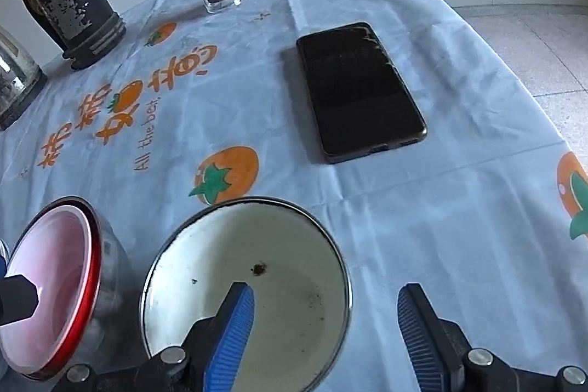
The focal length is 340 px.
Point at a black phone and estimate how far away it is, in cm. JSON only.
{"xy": [364, 106], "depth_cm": 24.2}
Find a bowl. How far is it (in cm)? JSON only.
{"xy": [263, 242], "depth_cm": 17.4}
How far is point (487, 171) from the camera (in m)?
0.201
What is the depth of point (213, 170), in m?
0.248
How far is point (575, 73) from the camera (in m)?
1.300
